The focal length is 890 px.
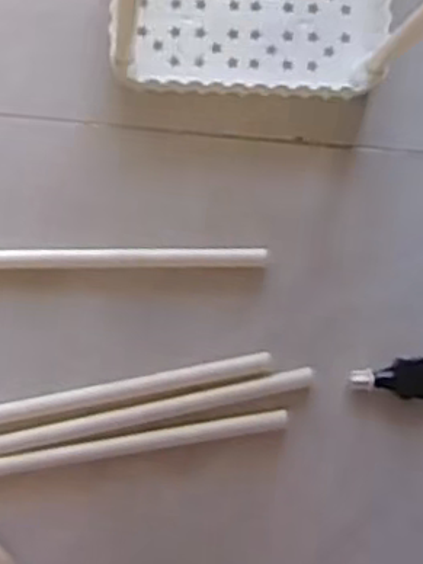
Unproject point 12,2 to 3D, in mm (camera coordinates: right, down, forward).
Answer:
(-148, -209, 645)

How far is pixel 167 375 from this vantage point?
0.636 m

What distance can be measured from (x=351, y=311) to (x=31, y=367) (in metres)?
0.232

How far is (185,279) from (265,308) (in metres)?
0.060

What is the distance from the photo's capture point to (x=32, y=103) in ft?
2.106

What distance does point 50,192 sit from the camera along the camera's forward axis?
63.8 cm

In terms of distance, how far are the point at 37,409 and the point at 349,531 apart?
237mm

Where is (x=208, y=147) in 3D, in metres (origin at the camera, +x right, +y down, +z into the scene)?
(-0.002, -0.098, 0.648)

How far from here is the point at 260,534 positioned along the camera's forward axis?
0.640 metres

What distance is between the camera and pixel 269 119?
0.651m

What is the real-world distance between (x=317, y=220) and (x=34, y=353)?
22.6 cm

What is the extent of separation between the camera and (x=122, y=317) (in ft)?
2.077

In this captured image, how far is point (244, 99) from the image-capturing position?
2.133ft

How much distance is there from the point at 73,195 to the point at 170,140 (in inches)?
3.22

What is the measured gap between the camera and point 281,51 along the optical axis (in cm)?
65.4

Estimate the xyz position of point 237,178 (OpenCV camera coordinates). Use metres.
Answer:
(0.019, -0.076, 0.649)

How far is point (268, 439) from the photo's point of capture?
64.3cm

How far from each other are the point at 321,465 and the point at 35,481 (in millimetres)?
203
